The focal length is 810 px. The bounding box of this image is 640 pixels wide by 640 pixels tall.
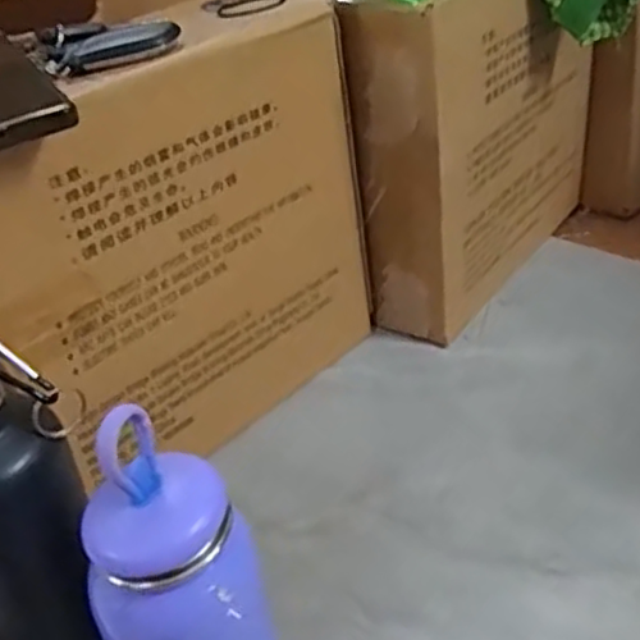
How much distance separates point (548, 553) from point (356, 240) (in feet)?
0.872

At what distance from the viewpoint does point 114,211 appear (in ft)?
1.508

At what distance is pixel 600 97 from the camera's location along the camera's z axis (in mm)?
754

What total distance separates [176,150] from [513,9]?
0.284 m

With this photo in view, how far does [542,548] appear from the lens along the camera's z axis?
1.608 feet

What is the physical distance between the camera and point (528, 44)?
2.015 feet

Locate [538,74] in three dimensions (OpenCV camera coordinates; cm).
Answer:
(18.1, -20.3, 65.1)

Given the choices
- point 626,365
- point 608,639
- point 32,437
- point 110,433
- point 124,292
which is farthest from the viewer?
point 626,365

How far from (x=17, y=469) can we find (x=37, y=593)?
0.079m

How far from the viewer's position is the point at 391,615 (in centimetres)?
47.1

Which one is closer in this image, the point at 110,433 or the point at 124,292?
the point at 110,433

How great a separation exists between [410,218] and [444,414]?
147 millimetres

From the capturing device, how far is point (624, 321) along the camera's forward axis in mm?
643

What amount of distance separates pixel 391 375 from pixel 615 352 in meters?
0.172

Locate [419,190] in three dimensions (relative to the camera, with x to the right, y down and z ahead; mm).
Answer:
(73, -95, 585)

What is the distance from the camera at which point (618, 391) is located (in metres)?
0.577

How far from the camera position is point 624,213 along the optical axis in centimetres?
80.4

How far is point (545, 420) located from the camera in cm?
56.6

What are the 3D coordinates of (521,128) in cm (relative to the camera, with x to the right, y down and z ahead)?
(16.7, -15.9, 65.4)

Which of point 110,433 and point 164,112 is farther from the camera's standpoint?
point 164,112

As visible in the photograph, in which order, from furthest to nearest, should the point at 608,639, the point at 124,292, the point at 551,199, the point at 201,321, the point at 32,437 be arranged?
the point at 551,199, the point at 201,321, the point at 124,292, the point at 608,639, the point at 32,437

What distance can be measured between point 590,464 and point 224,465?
24.8 cm

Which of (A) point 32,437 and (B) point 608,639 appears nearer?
(A) point 32,437
